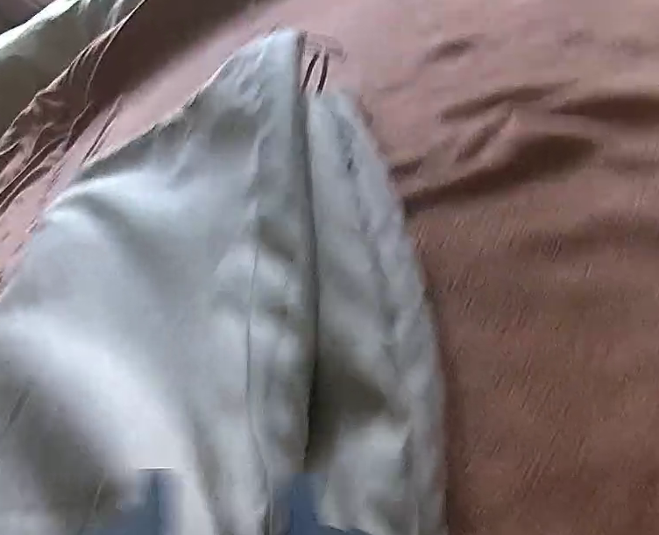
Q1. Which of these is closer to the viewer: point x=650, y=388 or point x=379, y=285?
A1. Point x=650, y=388, it seems.

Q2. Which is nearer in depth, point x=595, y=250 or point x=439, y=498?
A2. Point x=439, y=498 is the nearer one.

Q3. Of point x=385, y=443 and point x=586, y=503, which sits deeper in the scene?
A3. Point x=385, y=443 is further away.

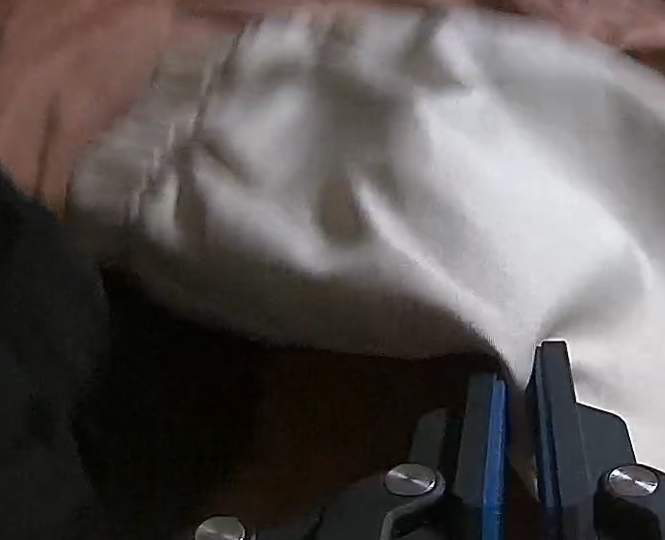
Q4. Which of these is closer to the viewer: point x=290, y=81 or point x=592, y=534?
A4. Point x=592, y=534, it seems.

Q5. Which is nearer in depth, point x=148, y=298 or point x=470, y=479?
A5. Point x=470, y=479 is the nearer one.

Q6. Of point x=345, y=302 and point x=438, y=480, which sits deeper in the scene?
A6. Point x=345, y=302 is further away.

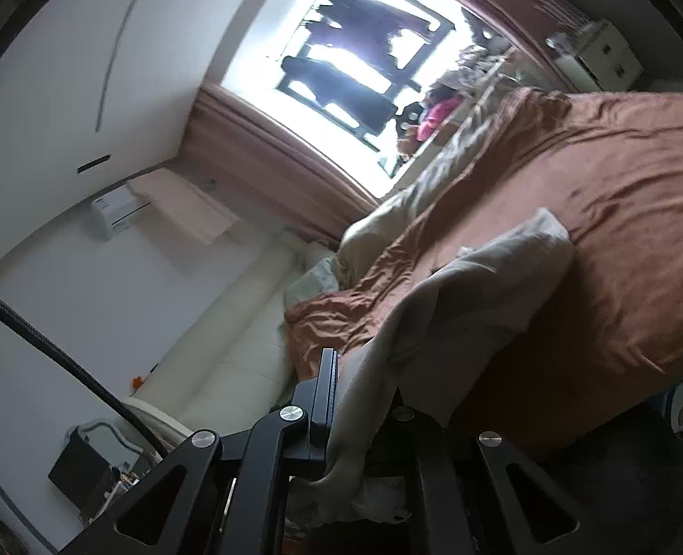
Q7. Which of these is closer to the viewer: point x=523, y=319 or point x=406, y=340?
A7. Point x=406, y=340, it seems.

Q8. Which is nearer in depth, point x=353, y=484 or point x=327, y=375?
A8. Point x=353, y=484 is the nearer one.

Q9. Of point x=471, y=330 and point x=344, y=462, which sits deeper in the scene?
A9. Point x=471, y=330 is further away.

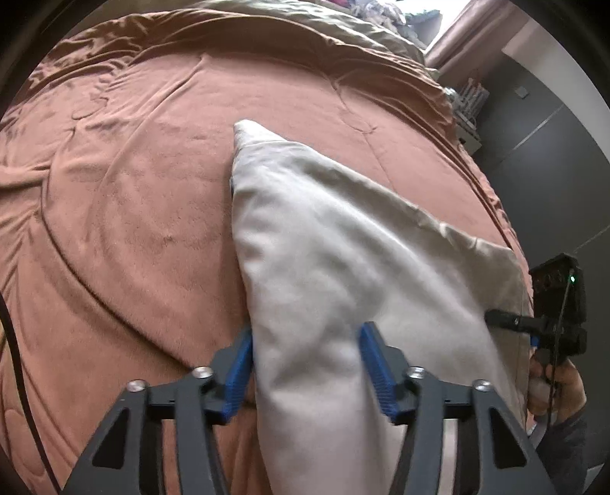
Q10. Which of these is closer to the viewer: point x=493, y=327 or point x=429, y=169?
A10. Point x=493, y=327, it seems.

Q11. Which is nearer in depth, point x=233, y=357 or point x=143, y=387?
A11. Point x=143, y=387 is the nearer one.

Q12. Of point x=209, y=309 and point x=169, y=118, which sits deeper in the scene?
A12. Point x=169, y=118 is further away.

